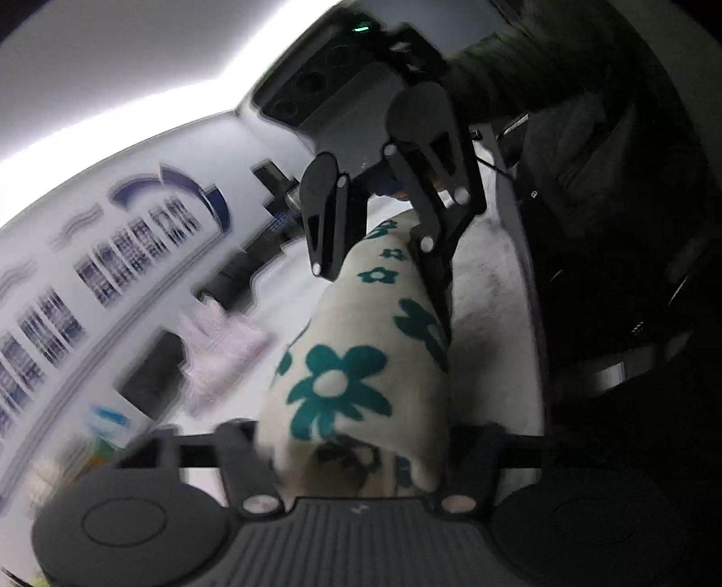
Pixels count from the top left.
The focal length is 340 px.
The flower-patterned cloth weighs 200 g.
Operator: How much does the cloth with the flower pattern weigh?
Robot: 200 g
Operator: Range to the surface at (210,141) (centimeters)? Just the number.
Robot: 343.6
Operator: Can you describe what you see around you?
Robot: My gripper is at the bottom of the view, with a pale cloth patterned with green flowers in front of it. Another dark gripper is holding the far end of the cloth above a light surface. In the blurry background are a pink crumpled item, some dark objects and a white wall with blue markings, while the right side is very dark.
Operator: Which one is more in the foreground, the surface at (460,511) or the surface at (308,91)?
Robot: surface at (460,511)
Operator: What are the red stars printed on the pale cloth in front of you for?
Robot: The cloth has green flowers on it, not red stars.
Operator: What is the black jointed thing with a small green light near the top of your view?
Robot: It's another robotic or hand-held gripper.
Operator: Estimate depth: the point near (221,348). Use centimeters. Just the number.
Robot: 52.8
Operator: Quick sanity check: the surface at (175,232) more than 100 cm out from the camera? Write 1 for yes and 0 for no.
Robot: 1
